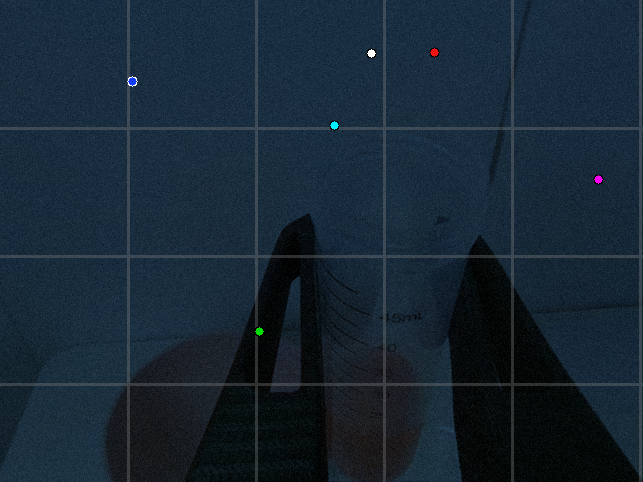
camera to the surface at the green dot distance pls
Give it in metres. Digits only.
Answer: 0.093
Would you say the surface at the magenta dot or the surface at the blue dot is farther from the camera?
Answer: surface at the magenta dot
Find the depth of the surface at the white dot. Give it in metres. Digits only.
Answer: 0.341
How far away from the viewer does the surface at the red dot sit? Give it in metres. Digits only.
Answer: 0.346
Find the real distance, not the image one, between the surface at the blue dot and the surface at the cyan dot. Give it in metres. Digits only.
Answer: 0.136
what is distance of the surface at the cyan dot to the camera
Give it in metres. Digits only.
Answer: 0.371
